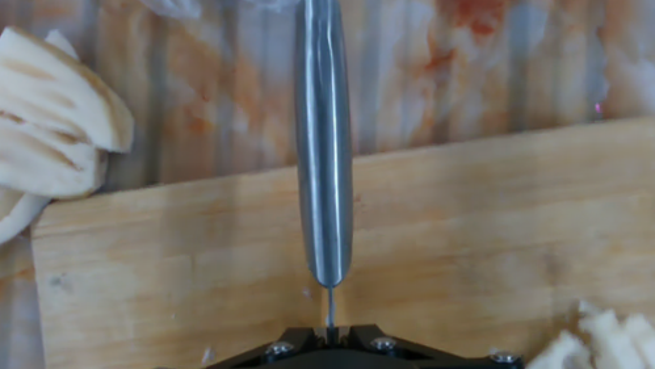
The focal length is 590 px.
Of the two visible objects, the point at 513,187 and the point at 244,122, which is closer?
the point at 513,187

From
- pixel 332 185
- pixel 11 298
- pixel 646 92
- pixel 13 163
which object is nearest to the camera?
pixel 332 185

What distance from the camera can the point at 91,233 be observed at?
0.32 metres

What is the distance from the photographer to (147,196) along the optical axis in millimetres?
318

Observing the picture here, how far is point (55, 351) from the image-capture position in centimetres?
31.7

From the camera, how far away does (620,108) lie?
1.042 ft

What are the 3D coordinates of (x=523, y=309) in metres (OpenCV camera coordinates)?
(0.098, 0.063, 0.298)

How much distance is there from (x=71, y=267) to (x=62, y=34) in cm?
13.0

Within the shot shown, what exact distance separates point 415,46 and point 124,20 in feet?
0.55

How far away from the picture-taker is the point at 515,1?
12.78 inches

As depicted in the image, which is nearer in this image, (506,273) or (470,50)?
(506,273)

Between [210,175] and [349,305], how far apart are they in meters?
0.11

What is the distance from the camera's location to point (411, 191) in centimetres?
30.7

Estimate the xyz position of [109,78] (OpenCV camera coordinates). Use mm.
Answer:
(-125, -61, 342)

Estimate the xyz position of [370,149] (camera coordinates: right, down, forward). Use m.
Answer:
(0.024, -0.020, 0.327)

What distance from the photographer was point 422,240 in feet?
1.00

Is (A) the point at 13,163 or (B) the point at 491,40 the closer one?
(A) the point at 13,163

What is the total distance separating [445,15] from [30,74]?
219 millimetres

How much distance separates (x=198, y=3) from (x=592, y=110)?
0.735 ft

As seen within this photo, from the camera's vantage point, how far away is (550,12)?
0.32 meters

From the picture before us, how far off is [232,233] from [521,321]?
15.4 centimetres

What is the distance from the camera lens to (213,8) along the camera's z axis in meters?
0.34

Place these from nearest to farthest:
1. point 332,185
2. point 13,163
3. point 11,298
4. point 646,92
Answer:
1. point 332,185
2. point 13,163
3. point 646,92
4. point 11,298
